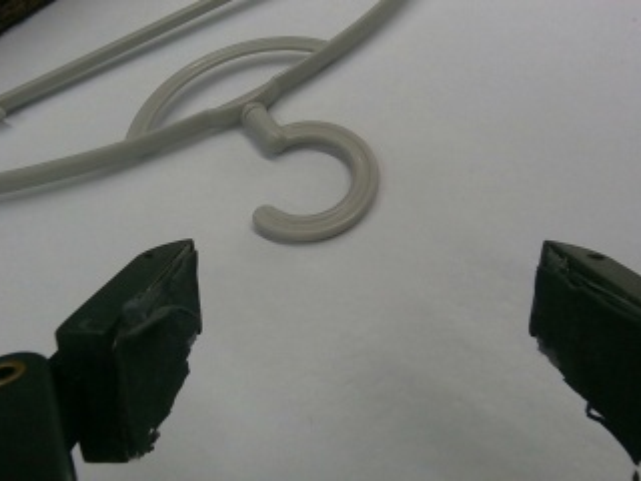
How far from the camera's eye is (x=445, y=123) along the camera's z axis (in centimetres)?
21.3

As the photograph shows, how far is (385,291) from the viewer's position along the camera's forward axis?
0.171 m

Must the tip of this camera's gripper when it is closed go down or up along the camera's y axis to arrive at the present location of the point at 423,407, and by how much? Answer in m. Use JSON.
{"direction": "down", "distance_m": 0.051}

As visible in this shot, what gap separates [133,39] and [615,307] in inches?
11.32

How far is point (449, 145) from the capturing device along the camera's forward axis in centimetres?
20.6

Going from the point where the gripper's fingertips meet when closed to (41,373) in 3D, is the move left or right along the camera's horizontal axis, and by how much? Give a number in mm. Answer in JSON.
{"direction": "left", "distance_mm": 51}

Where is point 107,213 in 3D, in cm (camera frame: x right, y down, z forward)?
(-10.0, -1.3, 20.5)

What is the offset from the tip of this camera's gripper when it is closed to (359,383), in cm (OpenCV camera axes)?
(0.3, 4.4, 4.2)

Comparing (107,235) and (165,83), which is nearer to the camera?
(107,235)

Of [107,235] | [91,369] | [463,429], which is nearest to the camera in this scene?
[91,369]

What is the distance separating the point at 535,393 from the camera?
14.7 cm

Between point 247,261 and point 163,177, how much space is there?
6.7cm

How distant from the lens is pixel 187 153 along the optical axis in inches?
8.63

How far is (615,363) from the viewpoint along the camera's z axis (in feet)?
0.235

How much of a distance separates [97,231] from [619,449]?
0.718 ft

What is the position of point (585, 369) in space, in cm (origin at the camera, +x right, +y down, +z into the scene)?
(4.9, 2.4, 7.8)

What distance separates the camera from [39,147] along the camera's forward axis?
9.14 inches

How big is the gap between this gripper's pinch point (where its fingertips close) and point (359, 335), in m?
0.059

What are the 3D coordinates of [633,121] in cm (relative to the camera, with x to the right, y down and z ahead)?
(14.9, -5.7, 20.3)

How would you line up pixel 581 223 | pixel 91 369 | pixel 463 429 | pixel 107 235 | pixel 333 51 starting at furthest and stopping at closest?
pixel 333 51
pixel 107 235
pixel 581 223
pixel 463 429
pixel 91 369

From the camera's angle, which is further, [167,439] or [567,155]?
[567,155]

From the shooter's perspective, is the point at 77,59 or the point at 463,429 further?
the point at 77,59

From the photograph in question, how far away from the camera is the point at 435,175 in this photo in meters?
0.198

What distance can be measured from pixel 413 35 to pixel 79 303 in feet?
0.730

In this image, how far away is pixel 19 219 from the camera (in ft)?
0.681

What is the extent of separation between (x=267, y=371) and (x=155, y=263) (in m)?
0.088
